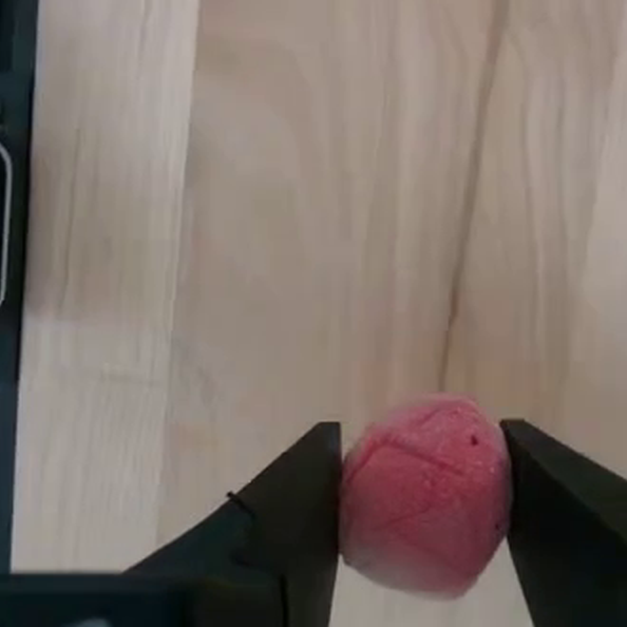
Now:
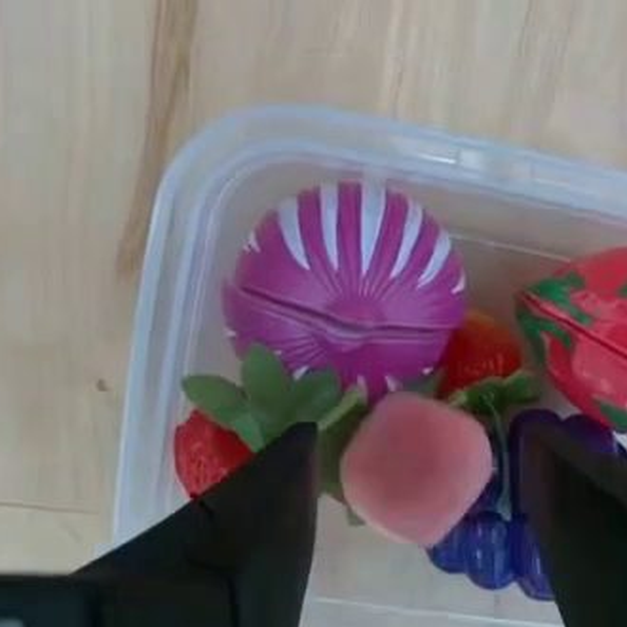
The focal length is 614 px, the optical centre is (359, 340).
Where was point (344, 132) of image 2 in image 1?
out of view
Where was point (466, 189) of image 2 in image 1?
out of view
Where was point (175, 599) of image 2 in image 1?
on the gripper
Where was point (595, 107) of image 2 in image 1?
out of view
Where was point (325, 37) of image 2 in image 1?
out of view
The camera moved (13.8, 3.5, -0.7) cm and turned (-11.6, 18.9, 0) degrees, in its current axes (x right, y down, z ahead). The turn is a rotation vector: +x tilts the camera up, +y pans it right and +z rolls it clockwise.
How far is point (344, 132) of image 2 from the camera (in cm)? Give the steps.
Match in image 1: out of view, so can't triangulate
Estimated depth ≈ 16.0 cm
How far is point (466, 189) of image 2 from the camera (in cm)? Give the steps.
Match in image 1: out of view, so can't triangulate
Estimated depth ≈ 16.7 cm
